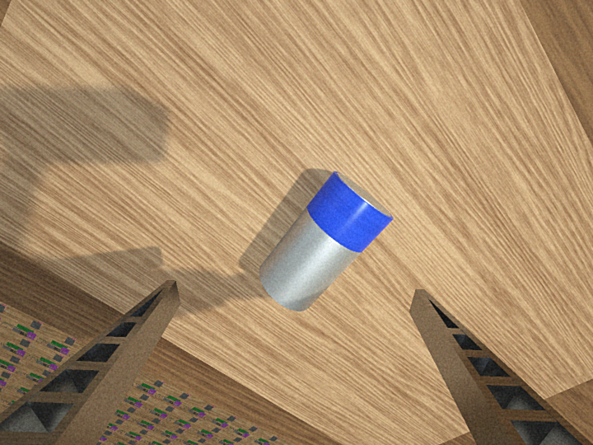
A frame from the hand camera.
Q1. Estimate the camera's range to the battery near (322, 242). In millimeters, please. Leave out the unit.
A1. 104

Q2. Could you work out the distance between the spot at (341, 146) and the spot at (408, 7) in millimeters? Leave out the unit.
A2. 56

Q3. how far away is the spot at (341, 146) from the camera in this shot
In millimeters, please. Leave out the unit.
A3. 119

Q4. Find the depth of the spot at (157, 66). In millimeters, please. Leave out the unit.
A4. 106

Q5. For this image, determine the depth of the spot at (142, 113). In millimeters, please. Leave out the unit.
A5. 113

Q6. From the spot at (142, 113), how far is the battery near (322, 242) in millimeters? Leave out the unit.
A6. 98

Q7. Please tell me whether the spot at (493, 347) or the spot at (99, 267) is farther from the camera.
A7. spot at (493, 347)

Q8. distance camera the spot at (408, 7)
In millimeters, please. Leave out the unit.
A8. 97

